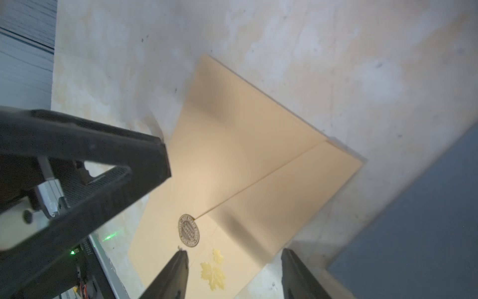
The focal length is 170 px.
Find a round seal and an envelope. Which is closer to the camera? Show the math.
Round seal: pixel (188, 231), depth ≈ 13.5 cm
Envelope: pixel (245, 155), depth ≈ 10.1 cm
Compare the depths: 10.1 < 13.5
Closer: envelope
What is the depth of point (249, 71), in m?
0.095
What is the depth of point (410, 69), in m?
0.062
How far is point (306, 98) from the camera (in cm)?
8.1
